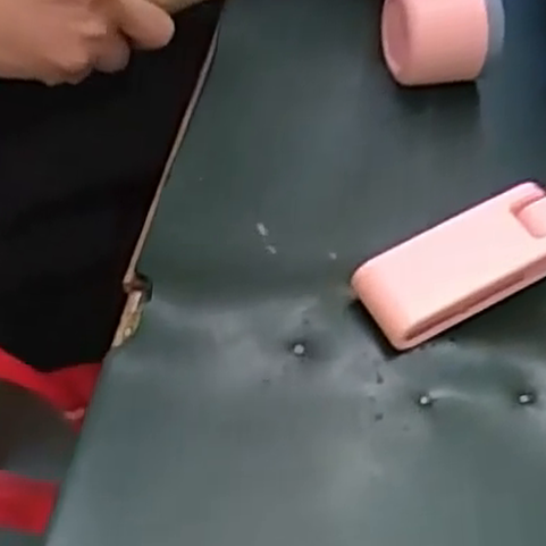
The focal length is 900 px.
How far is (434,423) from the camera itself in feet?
1.30

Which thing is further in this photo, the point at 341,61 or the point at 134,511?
the point at 341,61

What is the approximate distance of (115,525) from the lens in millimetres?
360

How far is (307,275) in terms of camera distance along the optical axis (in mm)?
433

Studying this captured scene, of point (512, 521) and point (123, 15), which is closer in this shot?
point (512, 521)

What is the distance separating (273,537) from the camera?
1.185 feet

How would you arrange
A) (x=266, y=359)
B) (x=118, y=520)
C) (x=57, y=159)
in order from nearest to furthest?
(x=118, y=520) < (x=266, y=359) < (x=57, y=159)

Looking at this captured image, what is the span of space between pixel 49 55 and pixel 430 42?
19.9 centimetres

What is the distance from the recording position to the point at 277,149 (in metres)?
0.52

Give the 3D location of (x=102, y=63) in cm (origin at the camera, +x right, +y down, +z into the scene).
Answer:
(-8.3, -10.3, 43.9)

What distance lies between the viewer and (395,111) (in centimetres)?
52.3

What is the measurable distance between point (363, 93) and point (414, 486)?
23.9 centimetres

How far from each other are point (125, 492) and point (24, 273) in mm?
349

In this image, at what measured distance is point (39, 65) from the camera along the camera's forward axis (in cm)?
43.4

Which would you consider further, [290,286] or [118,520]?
[290,286]

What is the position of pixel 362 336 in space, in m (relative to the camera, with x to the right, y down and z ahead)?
(0.041, 0.029, 0.419)

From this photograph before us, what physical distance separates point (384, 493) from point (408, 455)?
0.02m

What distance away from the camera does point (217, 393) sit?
1.284 ft

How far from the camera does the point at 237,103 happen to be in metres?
0.52

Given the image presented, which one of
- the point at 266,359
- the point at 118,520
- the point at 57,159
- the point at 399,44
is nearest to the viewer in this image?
the point at 118,520

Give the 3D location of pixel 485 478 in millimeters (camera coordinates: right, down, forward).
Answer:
(89, 86, 383)

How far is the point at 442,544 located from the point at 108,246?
362 millimetres

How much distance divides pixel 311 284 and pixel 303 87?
5.61 inches
